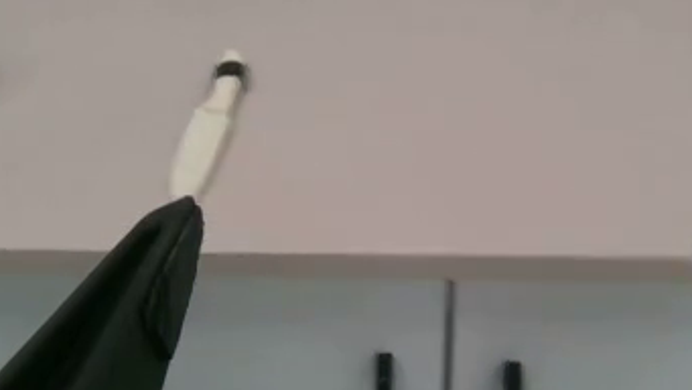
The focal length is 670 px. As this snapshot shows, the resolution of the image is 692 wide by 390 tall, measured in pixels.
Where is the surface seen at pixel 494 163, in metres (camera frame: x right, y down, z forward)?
(0.089, -0.019, 0.392)

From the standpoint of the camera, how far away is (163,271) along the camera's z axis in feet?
0.33

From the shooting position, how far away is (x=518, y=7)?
57.4 centimetres

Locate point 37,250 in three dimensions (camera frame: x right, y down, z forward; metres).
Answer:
(-0.167, 0.031, 0.374)

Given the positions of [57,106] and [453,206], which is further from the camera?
[57,106]

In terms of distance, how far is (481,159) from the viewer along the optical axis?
1.304 feet

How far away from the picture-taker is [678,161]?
0.38 metres

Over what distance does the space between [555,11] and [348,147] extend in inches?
10.18

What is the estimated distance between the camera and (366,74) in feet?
1.63

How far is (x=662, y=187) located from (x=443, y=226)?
0.13 meters

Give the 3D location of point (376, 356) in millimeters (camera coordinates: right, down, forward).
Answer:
(20, 104, 420)

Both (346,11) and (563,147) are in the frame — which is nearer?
(563,147)

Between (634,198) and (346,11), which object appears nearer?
(634,198)

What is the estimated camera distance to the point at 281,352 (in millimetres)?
438

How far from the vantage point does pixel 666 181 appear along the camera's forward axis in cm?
37.0

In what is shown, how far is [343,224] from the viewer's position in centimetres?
36.6

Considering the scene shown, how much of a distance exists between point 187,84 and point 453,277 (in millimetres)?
262

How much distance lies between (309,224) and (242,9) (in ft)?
1.04

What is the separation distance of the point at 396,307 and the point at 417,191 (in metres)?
0.07

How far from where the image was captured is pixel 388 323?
407 millimetres

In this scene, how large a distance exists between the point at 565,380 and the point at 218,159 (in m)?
0.26
